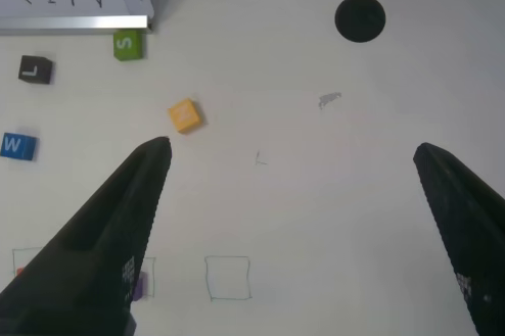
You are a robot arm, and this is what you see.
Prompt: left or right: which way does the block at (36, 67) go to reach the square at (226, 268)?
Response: right

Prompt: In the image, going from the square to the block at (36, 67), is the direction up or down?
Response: up

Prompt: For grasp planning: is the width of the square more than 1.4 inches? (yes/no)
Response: Yes

